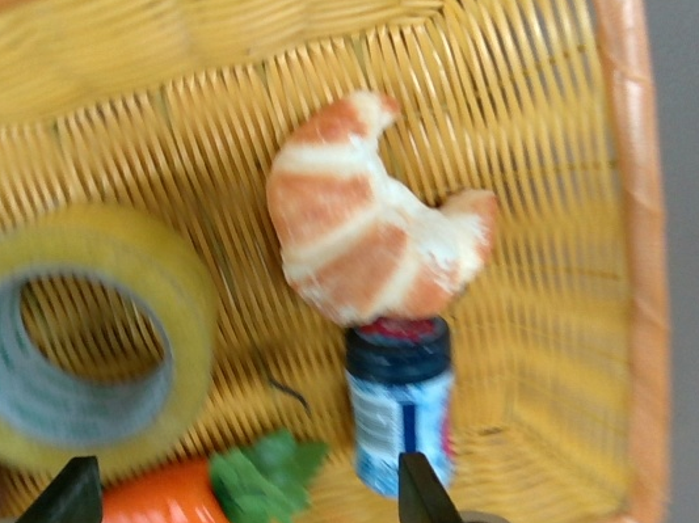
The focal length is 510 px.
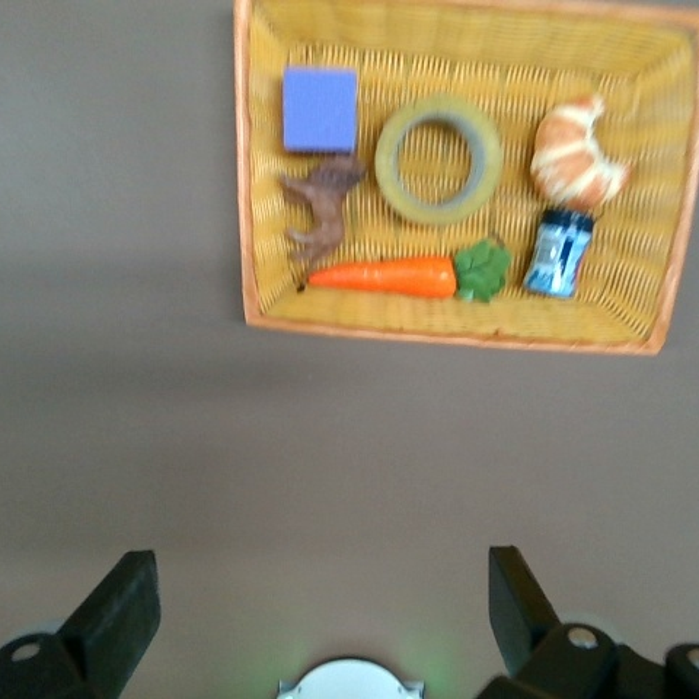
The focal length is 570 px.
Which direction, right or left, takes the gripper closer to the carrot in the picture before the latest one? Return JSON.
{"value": "left"}
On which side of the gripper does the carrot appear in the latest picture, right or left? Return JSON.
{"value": "right"}
